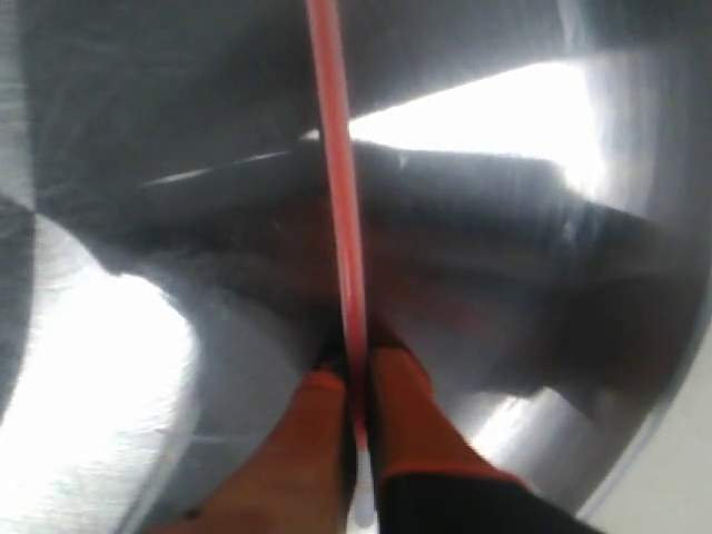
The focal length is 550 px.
**Question:** the depth at the point at (482, 210) in m? Roughly is fine. Number only.
**Answer:** 0.10

**Question:** Tell me the distance from the viewpoint to the point at (402, 309). Use m. Roughly is fine. Number only.
**Answer:** 0.11

**Question:** Quick check: how far is the point at (402, 174) from the point at (535, 237) in m? Roughly is fine. Number only.
**Answer:** 0.03

